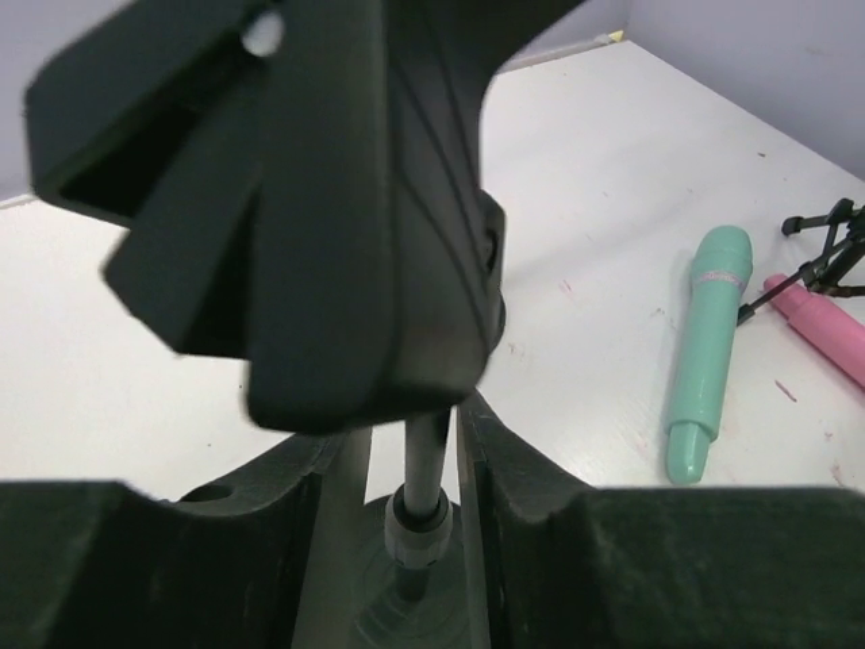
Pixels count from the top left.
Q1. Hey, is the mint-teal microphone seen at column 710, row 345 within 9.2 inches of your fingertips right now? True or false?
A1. False.

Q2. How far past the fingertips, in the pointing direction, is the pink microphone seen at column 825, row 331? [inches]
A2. 7.0 inches.

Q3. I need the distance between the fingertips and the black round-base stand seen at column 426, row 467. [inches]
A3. 0.8 inches.

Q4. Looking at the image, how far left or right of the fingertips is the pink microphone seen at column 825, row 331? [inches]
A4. 12.1 inches to the right.

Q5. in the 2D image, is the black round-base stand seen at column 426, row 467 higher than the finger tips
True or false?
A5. False.

